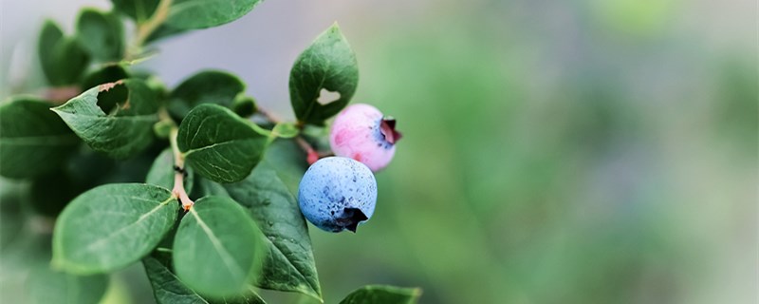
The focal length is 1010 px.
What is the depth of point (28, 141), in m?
0.20
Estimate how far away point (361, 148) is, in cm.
18.3
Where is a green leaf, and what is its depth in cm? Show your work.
Pixel: (112, 227)
Edge pixels: (53, 254), (175, 199)
Size in the image = √((175 − 53)² + (254 − 199)²) = 134 px
True size ≈ 2.0 cm
Distance = focal length × true size ÷ size in the image = 1010 × 2.0 ÷ 134 = 15.1 cm
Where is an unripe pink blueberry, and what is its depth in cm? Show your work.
Pixel: (364, 136)
Edge pixels: (335, 120), (395, 153)
Size in the image = √((395 − 335)² + (153 − 120)²) = 68 px
True size ≈ 1.2 cm
Distance = focal length × true size ÷ size in the image = 1010 × 1.2 ÷ 68 = 17.8 cm
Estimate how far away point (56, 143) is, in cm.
21.0
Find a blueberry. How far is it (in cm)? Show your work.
Pixel: (338, 194)
Edge pixels: (298, 198), (376, 190)
Size in the image = √((376 − 298)² + (198 − 190)²) = 78 px
True size ≈ 1.3 cm
Distance = focal length × true size ÷ size in the image = 1010 × 1.3 ÷ 78 = 16.8 cm
